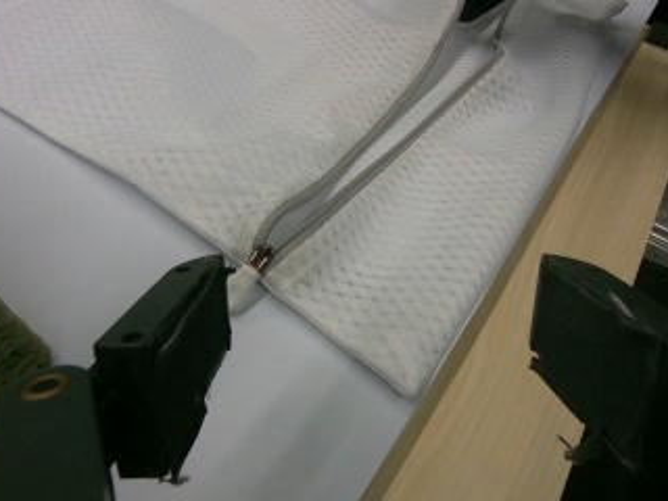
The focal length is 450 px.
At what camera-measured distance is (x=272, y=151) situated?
23.1 cm

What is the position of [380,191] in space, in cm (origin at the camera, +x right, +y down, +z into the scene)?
(2.3, -2.9, 22.5)

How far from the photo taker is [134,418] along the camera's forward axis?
6.8 cm

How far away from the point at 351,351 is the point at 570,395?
0.328ft

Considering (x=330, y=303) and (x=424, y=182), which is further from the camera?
(x=424, y=182)

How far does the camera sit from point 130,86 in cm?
25.7

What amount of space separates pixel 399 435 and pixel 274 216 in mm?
105

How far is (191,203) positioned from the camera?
20.8cm

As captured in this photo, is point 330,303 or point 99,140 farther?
point 99,140

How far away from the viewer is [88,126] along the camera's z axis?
0.237 meters

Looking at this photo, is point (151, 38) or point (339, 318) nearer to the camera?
point (339, 318)

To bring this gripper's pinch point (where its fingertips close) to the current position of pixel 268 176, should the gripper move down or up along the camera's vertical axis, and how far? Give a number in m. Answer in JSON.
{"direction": "up", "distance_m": 0.043}

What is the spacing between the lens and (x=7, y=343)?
0.140 metres

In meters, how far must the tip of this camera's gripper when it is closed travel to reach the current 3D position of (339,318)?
0.072

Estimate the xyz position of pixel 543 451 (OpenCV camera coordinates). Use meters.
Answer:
(0.082, 0.079, 0.174)

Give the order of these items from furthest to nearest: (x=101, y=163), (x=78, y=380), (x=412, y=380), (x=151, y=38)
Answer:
(x=151, y=38), (x=101, y=163), (x=412, y=380), (x=78, y=380)

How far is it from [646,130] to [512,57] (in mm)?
107

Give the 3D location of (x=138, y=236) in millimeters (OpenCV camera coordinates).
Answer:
(-86, -6, 203)

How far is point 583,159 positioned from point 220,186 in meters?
0.223

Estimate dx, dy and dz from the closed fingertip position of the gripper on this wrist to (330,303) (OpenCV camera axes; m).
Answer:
(-0.014, 0.014, 0.072)

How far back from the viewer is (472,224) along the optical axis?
8.31 inches

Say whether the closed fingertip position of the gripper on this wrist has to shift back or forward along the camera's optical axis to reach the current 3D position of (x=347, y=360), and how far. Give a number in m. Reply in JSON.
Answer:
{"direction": "forward", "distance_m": 0.064}

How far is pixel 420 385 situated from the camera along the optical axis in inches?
6.66

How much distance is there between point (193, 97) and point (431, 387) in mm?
198

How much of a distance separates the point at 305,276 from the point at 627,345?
13.5 centimetres

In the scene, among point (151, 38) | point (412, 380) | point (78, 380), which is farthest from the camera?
point (151, 38)

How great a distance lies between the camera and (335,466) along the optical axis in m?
0.154
